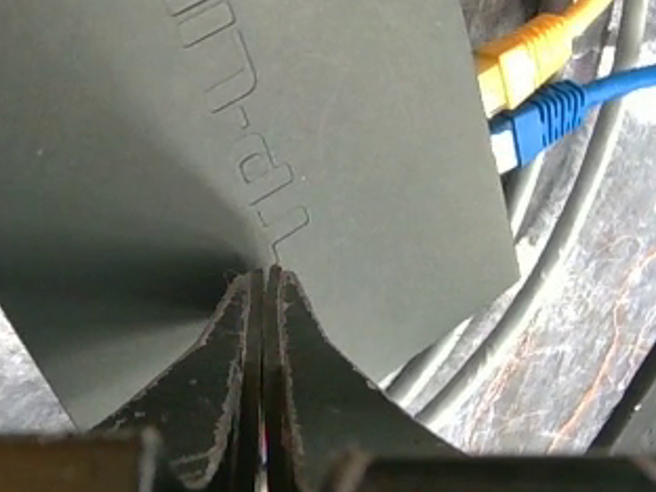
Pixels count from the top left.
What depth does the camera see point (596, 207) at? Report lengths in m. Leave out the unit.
0.246
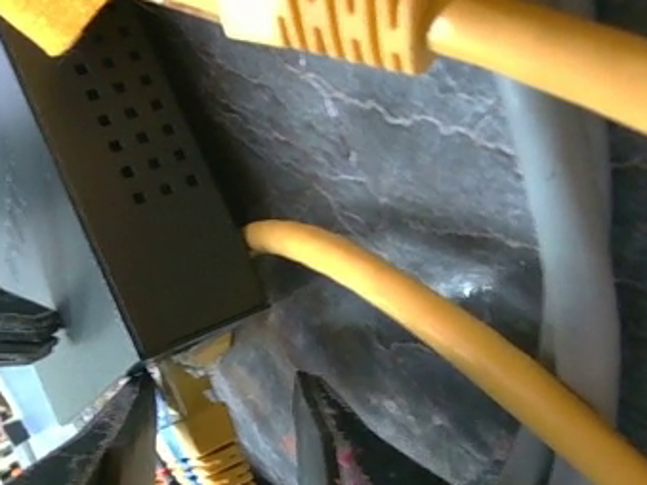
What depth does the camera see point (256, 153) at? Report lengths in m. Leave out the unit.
0.136
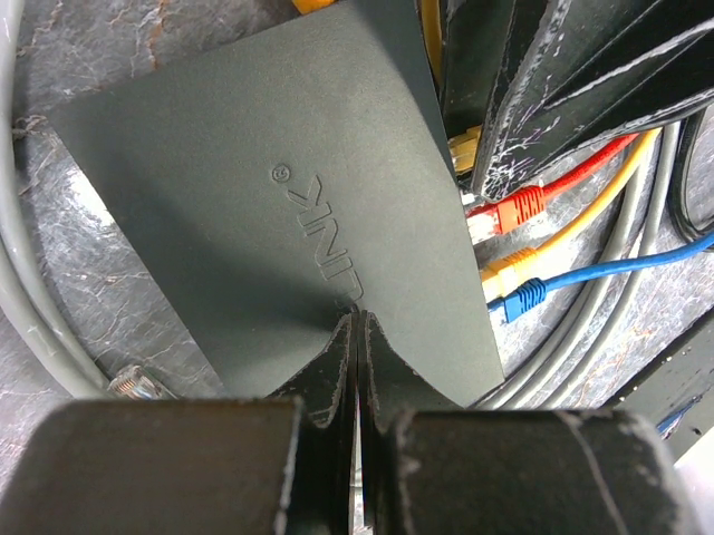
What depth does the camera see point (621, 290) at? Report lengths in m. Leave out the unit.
0.251
